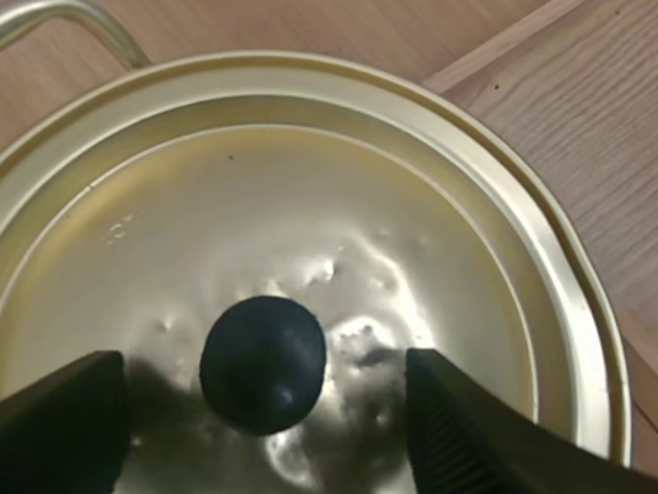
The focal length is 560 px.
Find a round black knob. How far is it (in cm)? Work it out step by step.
Location: (264, 356)
Edges: (246, 432), (280, 298)
Size in pixels = √((280 − 246)² + (432 − 298)²) = 138 px
Physical size ≈ 2.5 cm
Distance = focal length × physical size / size in pixels = 560 × 2.5 / 138 = 10.1 cm
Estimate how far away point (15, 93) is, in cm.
22.7
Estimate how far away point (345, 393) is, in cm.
12.8
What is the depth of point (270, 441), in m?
0.123
